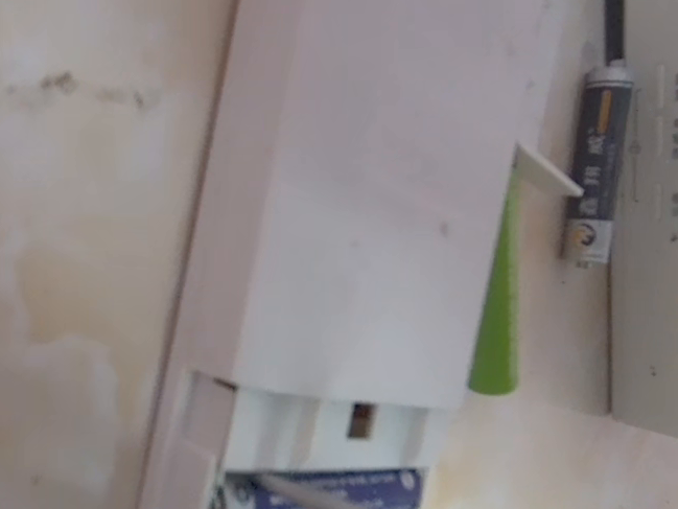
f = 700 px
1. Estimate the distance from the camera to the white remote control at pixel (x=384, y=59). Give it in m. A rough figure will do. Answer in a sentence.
Seen from the camera, the white remote control at pixel (x=384, y=59) lies at a depth of 0.09 metres.
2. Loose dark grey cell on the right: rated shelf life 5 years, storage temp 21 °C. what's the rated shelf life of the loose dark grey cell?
Its rated shelf life is 5 years.
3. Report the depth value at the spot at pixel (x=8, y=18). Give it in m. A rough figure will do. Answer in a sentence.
In camera coordinates, the spot at pixel (x=8, y=18) has a depth of 0.07 metres.
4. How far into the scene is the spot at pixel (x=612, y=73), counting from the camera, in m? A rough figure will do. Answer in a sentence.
Measured from the camera, the spot at pixel (x=612, y=73) is 0.18 metres away.
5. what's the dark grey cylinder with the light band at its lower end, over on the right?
a battery
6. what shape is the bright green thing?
It's a long taper, narrow at the top and wider with a rounded end at the bottom.
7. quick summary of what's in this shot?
A white plastic device with an open battery bay lies on a blotchy cream surface, with a loose battery, a green tapered object and part of another pale device nearby.
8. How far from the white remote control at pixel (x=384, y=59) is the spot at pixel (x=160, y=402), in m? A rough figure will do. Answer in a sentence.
The spot at pixel (x=160, y=402) and the white remote control at pixel (x=384, y=59) sit about 0.05 metres from each other.
